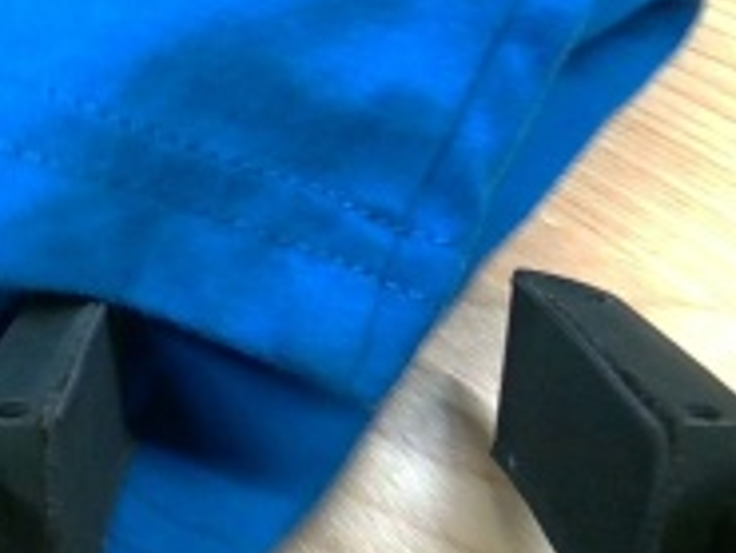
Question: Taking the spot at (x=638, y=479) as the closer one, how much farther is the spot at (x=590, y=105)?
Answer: ~5.0 cm

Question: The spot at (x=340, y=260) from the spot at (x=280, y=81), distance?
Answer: ~2.5 cm

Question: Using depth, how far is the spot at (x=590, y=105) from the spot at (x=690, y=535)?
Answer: ~6.7 cm

